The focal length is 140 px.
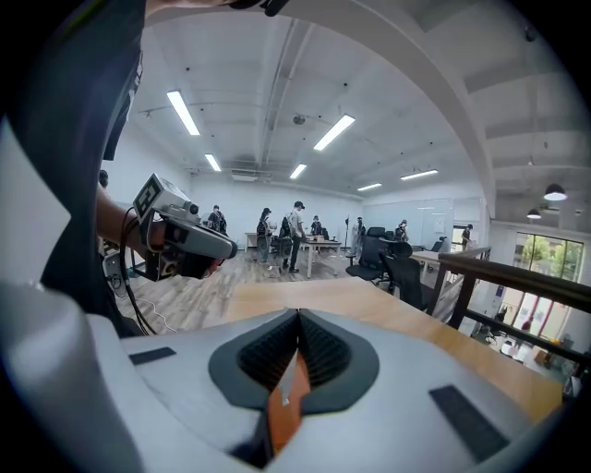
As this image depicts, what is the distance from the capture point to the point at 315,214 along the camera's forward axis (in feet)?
18.541

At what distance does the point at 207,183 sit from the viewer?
15.461ft

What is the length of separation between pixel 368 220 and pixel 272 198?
4220 millimetres

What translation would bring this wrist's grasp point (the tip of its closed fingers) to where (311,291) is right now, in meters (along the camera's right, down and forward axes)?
(0.084, 0.223, 0.615)

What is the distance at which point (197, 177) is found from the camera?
4593 millimetres

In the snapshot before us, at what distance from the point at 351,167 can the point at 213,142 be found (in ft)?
16.194

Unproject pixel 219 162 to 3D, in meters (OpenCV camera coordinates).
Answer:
(-2.820, -2.823, 4.292)

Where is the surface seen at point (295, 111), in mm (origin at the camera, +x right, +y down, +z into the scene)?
(-49, -2872, 2464)

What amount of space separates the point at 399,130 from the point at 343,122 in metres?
2.207

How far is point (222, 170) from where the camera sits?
4.117 meters

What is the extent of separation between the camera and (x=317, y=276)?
9.898 feet

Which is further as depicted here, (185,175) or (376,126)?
(185,175)

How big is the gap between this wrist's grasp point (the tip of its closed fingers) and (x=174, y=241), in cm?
17.4

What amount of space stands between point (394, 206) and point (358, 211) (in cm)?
159.0

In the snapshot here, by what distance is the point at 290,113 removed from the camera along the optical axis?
8.233ft

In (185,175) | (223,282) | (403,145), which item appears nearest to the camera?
(223,282)

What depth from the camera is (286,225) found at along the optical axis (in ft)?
9.889

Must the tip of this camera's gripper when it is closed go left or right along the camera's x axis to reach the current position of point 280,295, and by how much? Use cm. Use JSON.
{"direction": "left", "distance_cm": 7.7}

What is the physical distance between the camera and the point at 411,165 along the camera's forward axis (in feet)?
13.046

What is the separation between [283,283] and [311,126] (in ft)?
12.553

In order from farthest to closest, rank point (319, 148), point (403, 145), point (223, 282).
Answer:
point (403, 145)
point (319, 148)
point (223, 282)

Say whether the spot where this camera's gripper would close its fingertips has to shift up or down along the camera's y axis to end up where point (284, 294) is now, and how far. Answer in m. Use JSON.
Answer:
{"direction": "down", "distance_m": 0.220}

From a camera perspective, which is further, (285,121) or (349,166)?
(349,166)

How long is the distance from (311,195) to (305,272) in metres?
3.541

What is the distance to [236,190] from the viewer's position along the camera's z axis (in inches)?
196.51

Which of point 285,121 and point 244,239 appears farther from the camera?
point 244,239

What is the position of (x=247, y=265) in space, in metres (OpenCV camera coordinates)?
(-1.307, 0.666, 3.489)
